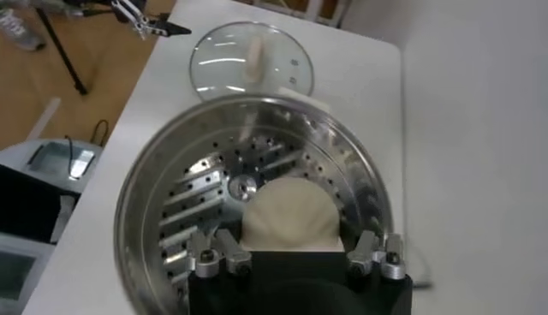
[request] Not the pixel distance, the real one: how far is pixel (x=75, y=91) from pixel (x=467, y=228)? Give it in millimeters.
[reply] 1681 millimeters
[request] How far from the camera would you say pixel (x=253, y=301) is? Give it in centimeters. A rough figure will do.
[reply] 12 centimeters
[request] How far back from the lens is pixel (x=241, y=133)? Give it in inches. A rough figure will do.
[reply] 16 inches
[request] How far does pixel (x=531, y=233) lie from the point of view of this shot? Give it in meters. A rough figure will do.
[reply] 0.30 meters
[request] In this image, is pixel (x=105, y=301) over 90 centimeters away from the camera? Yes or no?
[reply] no
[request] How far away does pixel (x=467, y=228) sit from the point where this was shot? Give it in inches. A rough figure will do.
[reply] 15 inches
